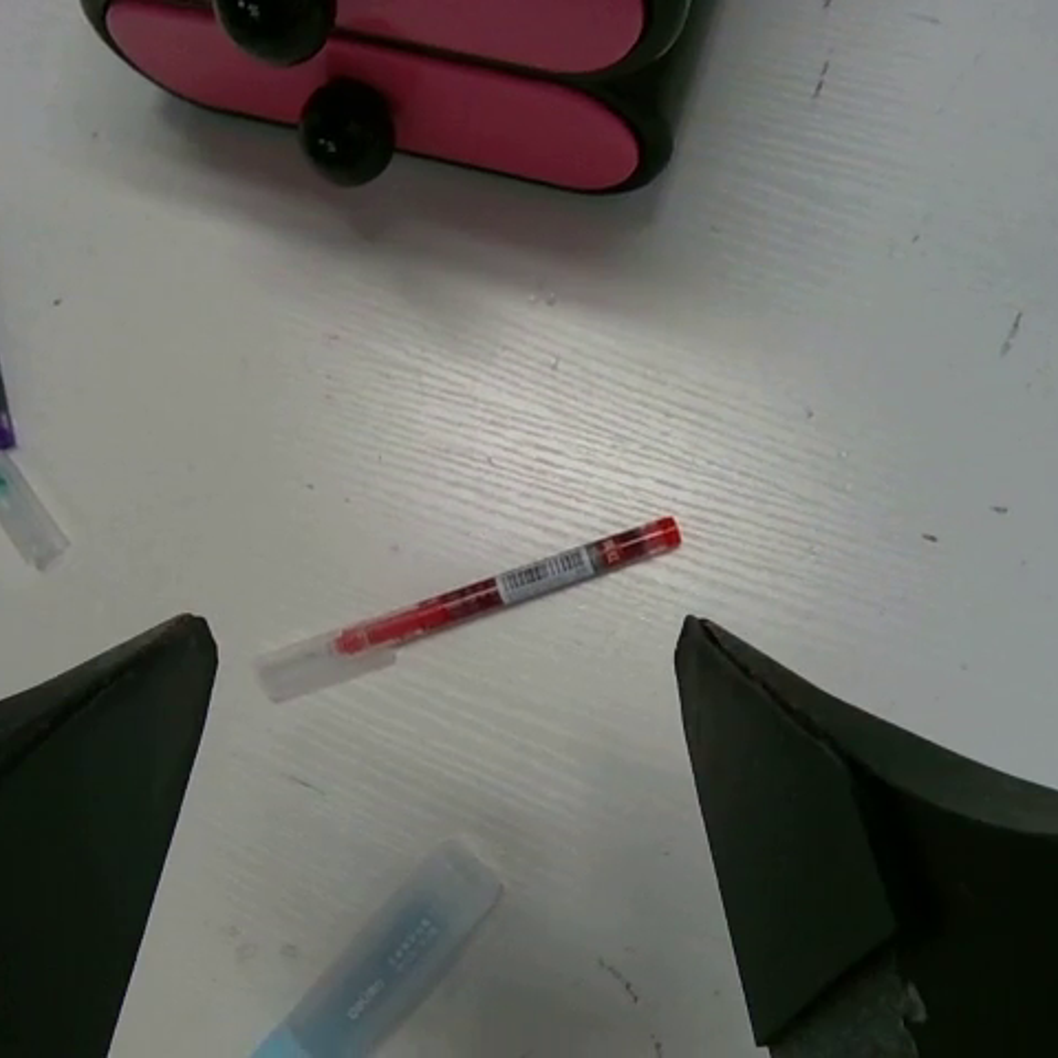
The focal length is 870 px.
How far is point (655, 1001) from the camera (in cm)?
25.2
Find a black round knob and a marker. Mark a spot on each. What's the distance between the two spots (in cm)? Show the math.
Black round knob: pixel (344, 122), depth ≈ 26.0 cm
Marker: pixel (351, 651), depth ≈ 28.1 cm
Gap across the image ≈ 16.3 cm
Depth gap = 28.1 - 26.0 = 2.1 cm
Total distance = sqrt(gap across the image^2 + depth gap^2) = sqrt(16.3^2 + 2.1^2) = 16.4 cm
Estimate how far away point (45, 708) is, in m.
0.10
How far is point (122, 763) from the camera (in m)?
0.11
